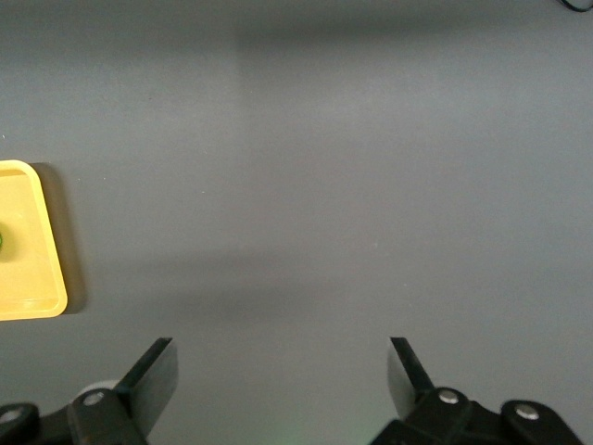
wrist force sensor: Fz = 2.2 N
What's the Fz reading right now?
2.2 N

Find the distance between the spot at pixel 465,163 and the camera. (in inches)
around 21.6 inches

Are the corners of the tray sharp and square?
No, the tray's visible corners are rounded.

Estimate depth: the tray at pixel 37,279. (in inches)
around 23.8 inches

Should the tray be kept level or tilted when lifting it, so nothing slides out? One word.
Level

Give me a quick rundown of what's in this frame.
A mostly empty grey surface with a yellow tray partly in view at the left, black gripper fingers at the bottom and a bit of something dark in the top right corner.

